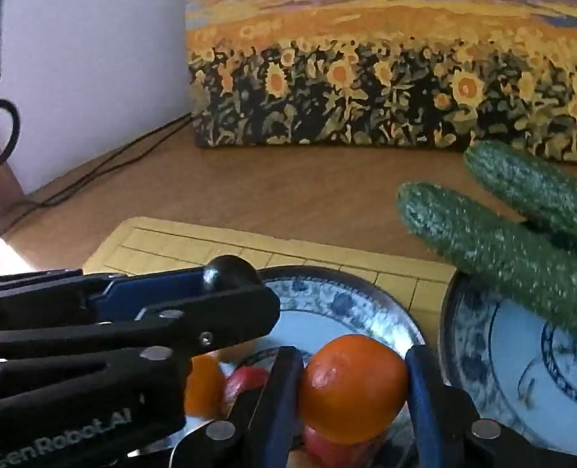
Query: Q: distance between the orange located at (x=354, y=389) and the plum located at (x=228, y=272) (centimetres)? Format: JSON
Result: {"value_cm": 6.8}
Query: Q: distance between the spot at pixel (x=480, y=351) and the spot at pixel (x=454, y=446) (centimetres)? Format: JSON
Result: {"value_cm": 10.6}
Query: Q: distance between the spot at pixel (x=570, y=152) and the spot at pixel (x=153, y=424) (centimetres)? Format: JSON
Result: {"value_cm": 34.2}
